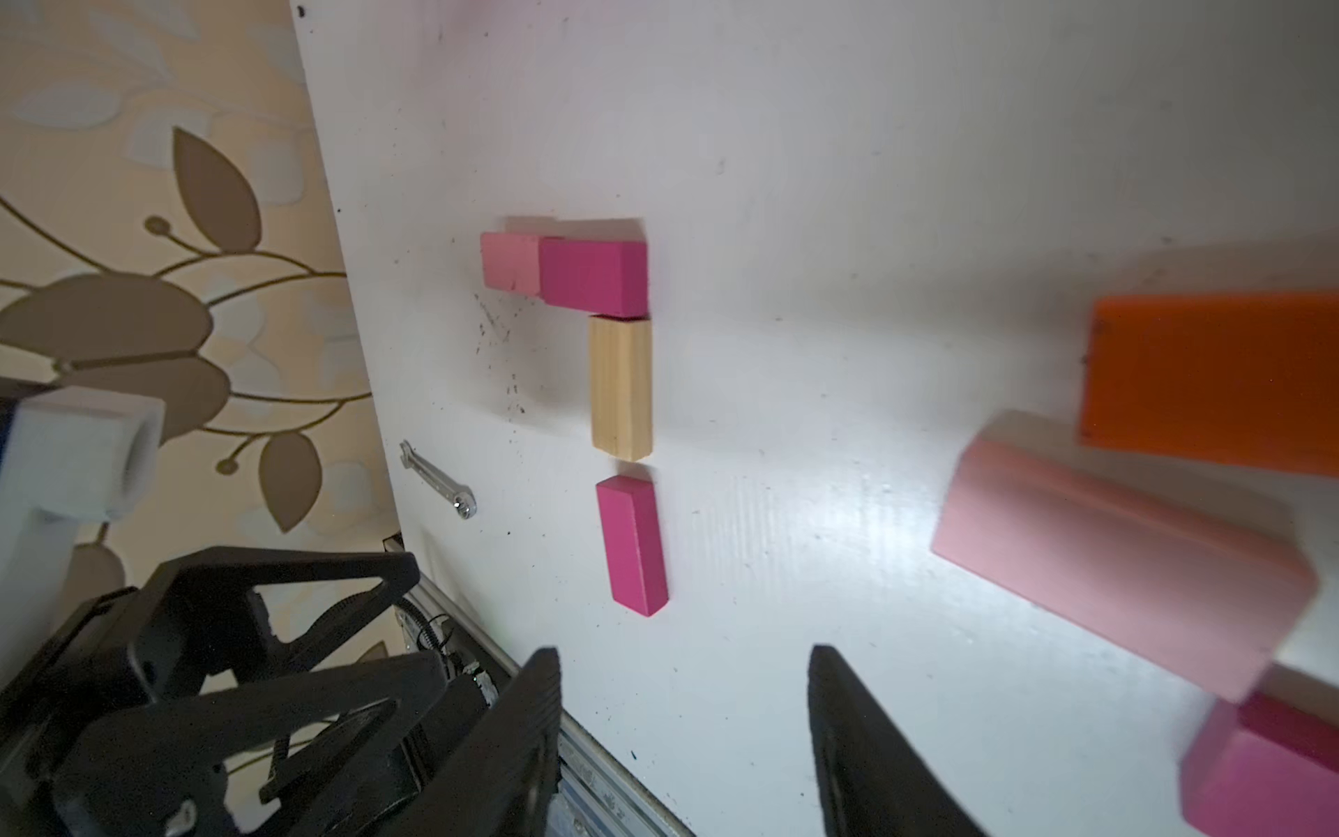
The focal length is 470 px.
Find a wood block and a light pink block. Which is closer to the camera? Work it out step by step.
Wood block: pixel (621, 338), depth: about 19.8 cm
Light pink block: pixel (1188, 588), depth: about 9.5 cm
Depths: 9.5 < 19.8
Answer: light pink block
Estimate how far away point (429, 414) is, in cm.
39.1
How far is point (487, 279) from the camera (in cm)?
25.8
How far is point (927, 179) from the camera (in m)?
0.122
